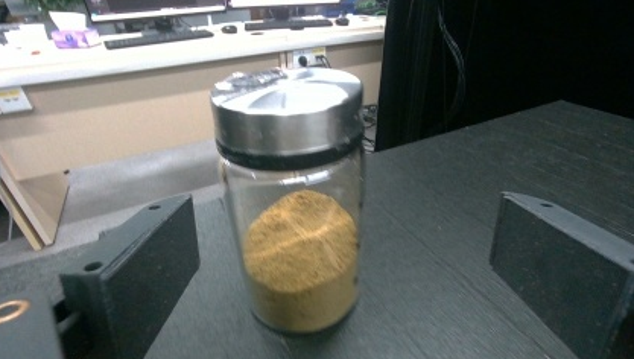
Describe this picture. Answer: A clear jar of brown powder with a silver lid stands on a dark surface between two gripper jaws, with a light-coloured desk holding monitors and keyboards in the background.
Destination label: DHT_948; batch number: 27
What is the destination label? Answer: DHT_948
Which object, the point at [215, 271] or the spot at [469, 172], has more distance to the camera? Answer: the spot at [469, 172]
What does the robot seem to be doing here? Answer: Reaching to grasp a jar
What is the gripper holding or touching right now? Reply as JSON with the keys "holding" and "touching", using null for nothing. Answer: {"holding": null, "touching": null}
